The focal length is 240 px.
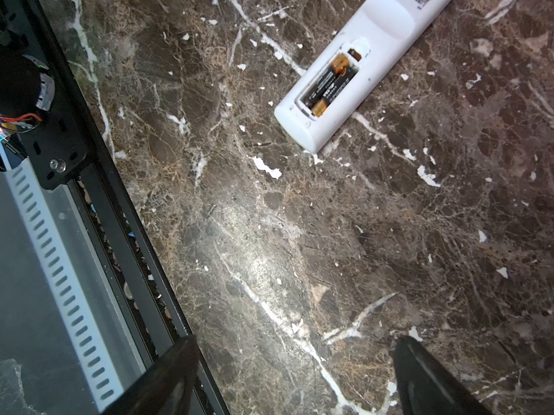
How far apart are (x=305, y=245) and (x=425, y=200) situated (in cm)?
10.4

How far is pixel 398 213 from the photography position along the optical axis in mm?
188

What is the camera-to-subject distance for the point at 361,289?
0.633 ft

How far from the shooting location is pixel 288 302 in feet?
0.686

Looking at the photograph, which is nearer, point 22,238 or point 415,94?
point 415,94

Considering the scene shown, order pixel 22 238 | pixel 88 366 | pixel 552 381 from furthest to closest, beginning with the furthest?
pixel 22 238
pixel 88 366
pixel 552 381

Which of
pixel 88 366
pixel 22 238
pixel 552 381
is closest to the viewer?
pixel 552 381

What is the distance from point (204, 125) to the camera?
240 mm

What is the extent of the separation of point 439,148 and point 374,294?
12.2cm

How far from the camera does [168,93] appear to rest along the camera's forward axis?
0.253 m

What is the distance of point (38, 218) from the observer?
288 millimetres

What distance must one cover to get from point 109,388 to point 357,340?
0.831 ft

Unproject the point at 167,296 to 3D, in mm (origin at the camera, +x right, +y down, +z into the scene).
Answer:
(-107, 82, 242)

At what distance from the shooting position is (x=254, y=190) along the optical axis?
22.3cm

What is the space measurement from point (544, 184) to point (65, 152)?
1.430ft

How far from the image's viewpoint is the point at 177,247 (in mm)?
241

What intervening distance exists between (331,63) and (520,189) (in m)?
0.169

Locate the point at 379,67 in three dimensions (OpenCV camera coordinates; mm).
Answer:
(80, -101, 182)

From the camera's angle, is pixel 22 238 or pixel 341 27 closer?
pixel 341 27

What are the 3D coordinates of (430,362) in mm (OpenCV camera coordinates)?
(49, 46, 71)

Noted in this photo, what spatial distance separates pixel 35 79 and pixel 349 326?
0.379 metres

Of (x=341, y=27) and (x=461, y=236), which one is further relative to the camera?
(x=341, y=27)

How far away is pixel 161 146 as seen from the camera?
252mm
